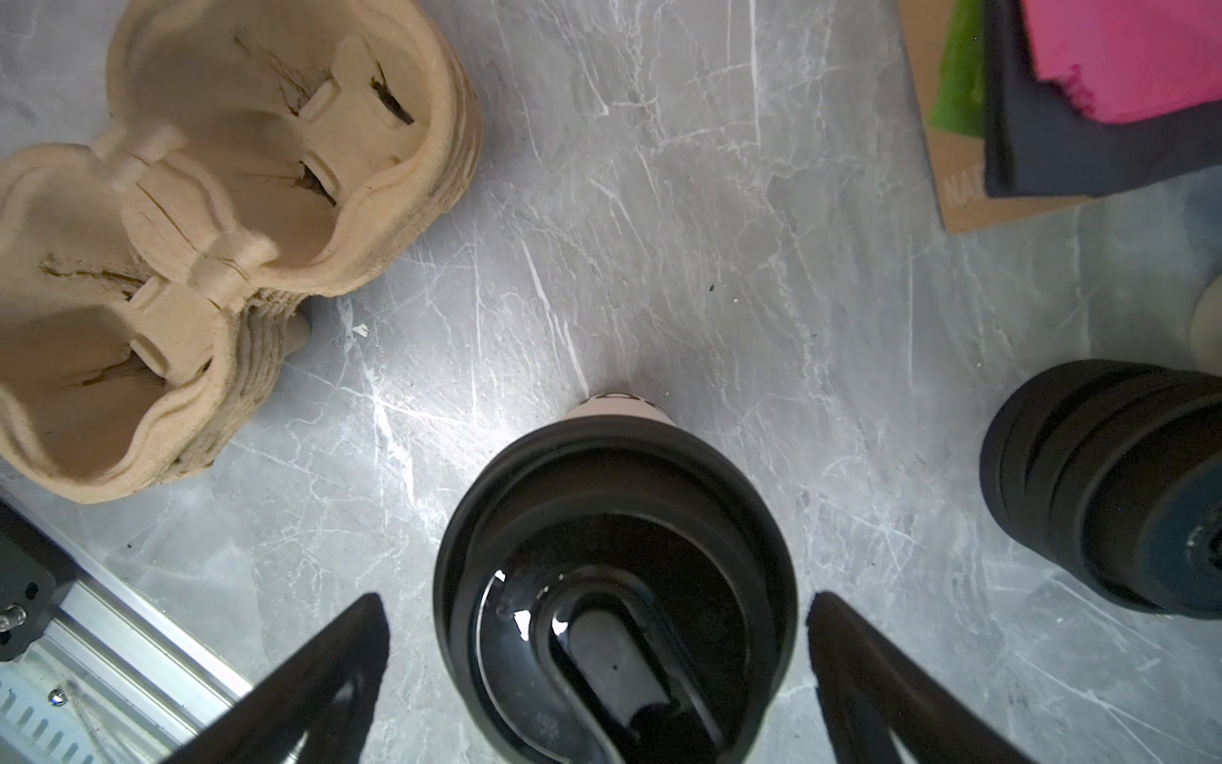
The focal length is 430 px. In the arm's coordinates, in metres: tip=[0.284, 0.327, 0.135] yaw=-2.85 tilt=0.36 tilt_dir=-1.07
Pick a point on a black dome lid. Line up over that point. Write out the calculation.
Black dome lid: pixel (615, 529)
Going straight down, the gripper lands at: (591, 615)
Error right in the image ~ 0.005 m
Error up in the image ~ 0.020 m
Image right, in the arm's axes = (cos(yaw), sin(yaw)) = (cos(-2.85), sin(-2.85)) = (-0.958, -0.287)
Image up, in the arm's axes = (-sin(yaw), cos(yaw)) = (0.287, -0.958)
Move = error right * image right + error up * image up = 0.005 * (-0.958, -0.287) + 0.020 * (0.287, -0.958) = (0.001, -0.021) m
New position = tip + move = (0.284, 0.327) + (0.001, -0.021) = (0.285, 0.306) m
Length of the move = sqrt(0.001**2 + (-0.021)**2) = 0.021 m
Lined up before moving (within 0.02 m)? 0.021 >= 0.02, so no
